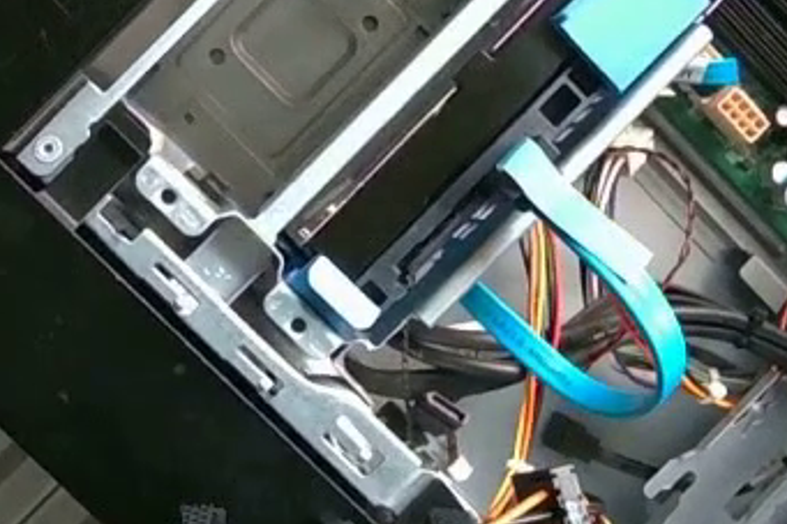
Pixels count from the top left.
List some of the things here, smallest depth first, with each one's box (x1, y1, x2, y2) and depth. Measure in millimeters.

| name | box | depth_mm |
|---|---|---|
| blue flat cable | [462, 141, 688, 418] | 176 |
| black cable bundle | [399, 325, 524, 385] | 271 |
| blue flat cable | [679, 58, 741, 88] | 278 |

